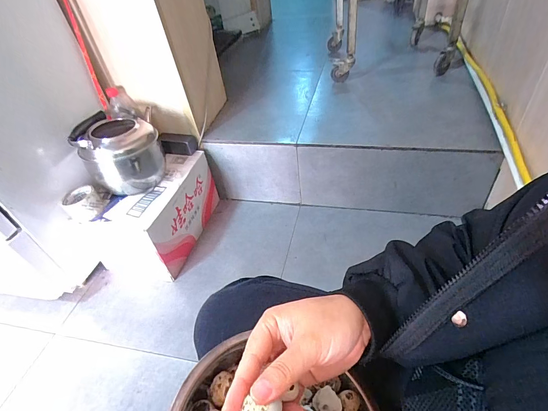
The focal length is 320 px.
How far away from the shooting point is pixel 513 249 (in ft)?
0.610

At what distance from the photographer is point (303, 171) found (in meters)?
1.146

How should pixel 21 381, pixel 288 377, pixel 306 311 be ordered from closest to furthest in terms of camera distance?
pixel 288 377
pixel 306 311
pixel 21 381

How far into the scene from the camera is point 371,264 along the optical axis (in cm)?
30.1

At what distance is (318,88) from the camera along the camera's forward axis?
1.354m

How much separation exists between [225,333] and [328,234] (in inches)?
30.70

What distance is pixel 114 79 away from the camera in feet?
3.605

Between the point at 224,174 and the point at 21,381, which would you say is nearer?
the point at 21,381

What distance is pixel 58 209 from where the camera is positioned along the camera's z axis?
3.150 ft

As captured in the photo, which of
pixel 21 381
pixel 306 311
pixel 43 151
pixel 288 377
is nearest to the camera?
pixel 288 377

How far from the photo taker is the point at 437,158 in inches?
39.24

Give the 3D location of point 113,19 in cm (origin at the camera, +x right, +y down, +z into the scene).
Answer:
(-46.0, -53.5, 94.3)

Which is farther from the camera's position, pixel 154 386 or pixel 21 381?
pixel 21 381

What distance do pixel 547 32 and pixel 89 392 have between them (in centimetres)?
139.1

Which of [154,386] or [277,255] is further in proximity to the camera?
[277,255]

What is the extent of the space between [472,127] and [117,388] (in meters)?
1.251

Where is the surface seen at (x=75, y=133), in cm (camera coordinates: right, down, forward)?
(-55.3, -20.2, 92.3)

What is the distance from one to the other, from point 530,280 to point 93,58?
47.91 inches

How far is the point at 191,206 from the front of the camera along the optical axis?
1.110 m

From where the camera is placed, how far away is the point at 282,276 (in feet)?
3.313

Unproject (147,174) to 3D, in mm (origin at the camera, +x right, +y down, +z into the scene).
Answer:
(-389, -97, 1008)

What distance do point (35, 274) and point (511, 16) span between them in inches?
60.10

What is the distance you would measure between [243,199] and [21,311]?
81.4 centimetres
